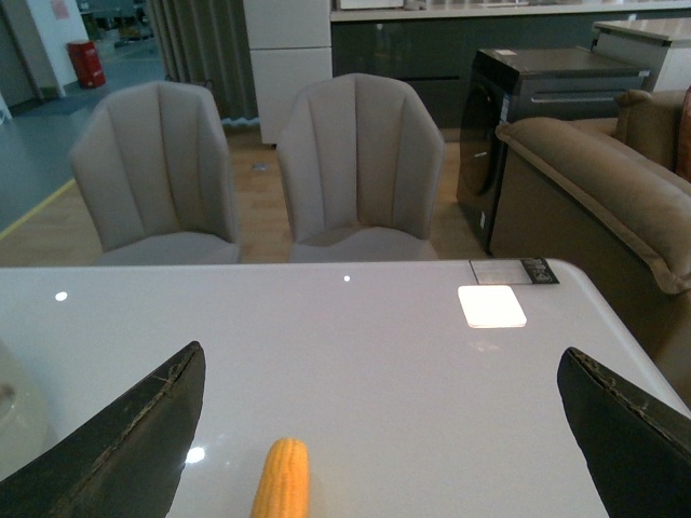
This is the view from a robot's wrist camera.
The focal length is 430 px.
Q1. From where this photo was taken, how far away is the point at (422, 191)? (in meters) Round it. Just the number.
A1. 1.19

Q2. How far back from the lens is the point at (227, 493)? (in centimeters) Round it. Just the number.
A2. 41

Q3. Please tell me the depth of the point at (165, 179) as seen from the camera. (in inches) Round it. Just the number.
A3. 50

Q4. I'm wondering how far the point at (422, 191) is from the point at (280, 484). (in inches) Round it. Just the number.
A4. 38

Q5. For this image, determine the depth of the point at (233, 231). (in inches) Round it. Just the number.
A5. 52

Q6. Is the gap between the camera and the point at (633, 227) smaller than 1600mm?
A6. Yes

